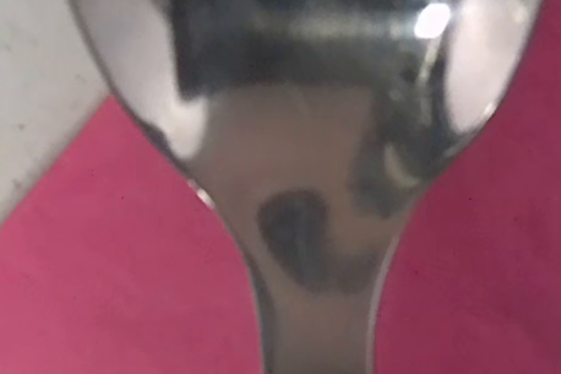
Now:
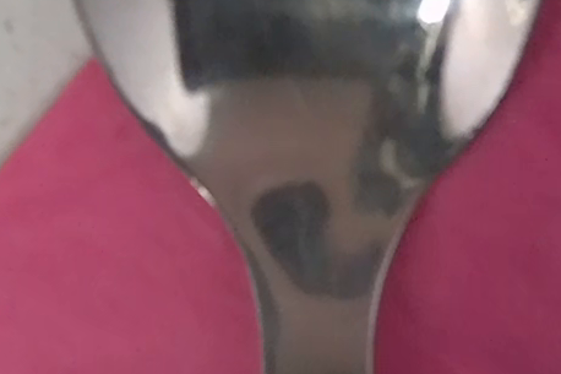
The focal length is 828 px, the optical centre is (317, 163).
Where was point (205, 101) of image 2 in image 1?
moved
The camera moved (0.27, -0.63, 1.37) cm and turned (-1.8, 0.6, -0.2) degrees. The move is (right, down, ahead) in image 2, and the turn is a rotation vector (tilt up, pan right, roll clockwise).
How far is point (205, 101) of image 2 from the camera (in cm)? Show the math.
Match in image 1: it moved, so can't triangulate
Depth ≈ 7.7 cm
